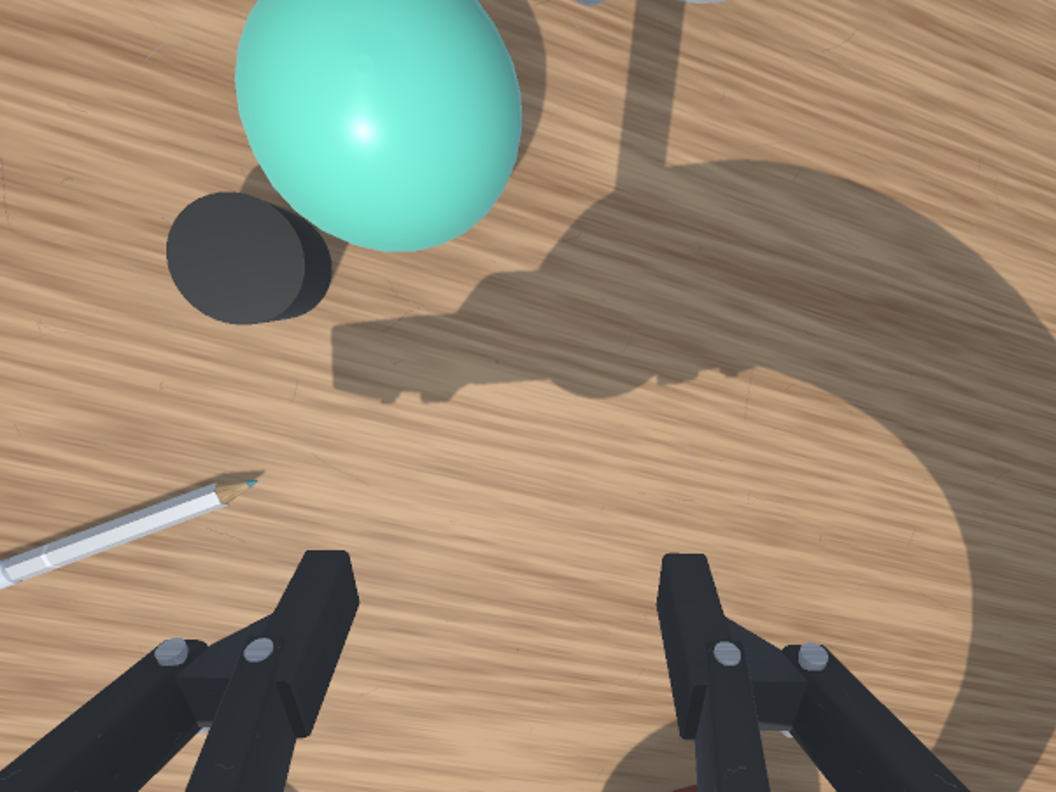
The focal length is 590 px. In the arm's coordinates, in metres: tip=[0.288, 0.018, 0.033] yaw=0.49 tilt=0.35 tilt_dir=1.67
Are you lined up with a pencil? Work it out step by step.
Pencil: pixel (119, 531)
Where the gripper would land: (494, 473)
Error right in the image ≈ -0.116 m
Error up in the image ≈ -0.013 m
Image right, in the arm's axes = (cos(yaw), sin(yaw)) = (cos(0.49), sin(0.49)) = (0.882, 0.471)
Image up, in the arm's axes = (-sin(yaw), cos(yaw)) = (-0.471, 0.882)
Move = error right × image right + error up × image up = -0.116 × (0.882, 0.471) + (-0.013) × (-0.471, 0.882) = (-0.096, -0.066) m
New position = tip + move = (0.288, 0.018) + (-0.096, -0.066) = (0.192, -0.048) m
Distance to move = √((-0.096)² + (-0.066)²) = 0.116 m
Lined up (within 0.02 m)? 0.116 ≥ 0.02, so no
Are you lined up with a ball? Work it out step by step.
Ball: pixel (380, 111)
Where the gripper would land: (494, 473)
Error right in the image ≈ -0.024 m
Error up in the image ≈ 0.097 m
Image right, in the arm's axes = (cos(yaw), sin(yaw)) = (cos(0.49), sin(0.49)) = (0.882, 0.471)
Image up, in the arm's axes = (-sin(yaw), cos(yaw)) = (-0.471, 0.882)
Move = error right × image right + error up × image up = -0.024 × (0.882, 0.471) + 0.097 × (-0.471, 0.882) = (-0.067, 0.074) m
New position = tip + move = (0.288, 0.018) + (-0.067, 0.074) = (0.221, 0.092) m
Distance to move = √((-0.067)² + 0.074²) = 0.100 m
Lined up (within 0.02 m)? 0.100 ≥ 0.02, so no
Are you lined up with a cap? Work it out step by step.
Cap: pixel (247, 260)
Where the gripper would land: (494, 473)
Error right in the image ≈ -0.064 m
Error up in the image ≈ 0.069 m
Image right, in the arm's axes = (cos(yaw), sin(yaw)) = (cos(0.49), sin(0.49)) = (0.882, 0.471)
Image up, in the arm's axes = (-sin(yaw), cos(yaw)) = (-0.471, 0.882)
Move = error right × image right + error up × image up = -0.064 × (0.882, 0.471) + 0.069 × (-0.471, 0.882) = (-0.089, 0.031) m
New position = tip + move = (0.288, 0.018) + (-0.089, 0.031) = (0.199, 0.049) m
Distance to move = √((-0.089)² + 0.031²) = 0.094 m
Lined up (within 0.02 m)? 0.094 ≥ 0.02, so no
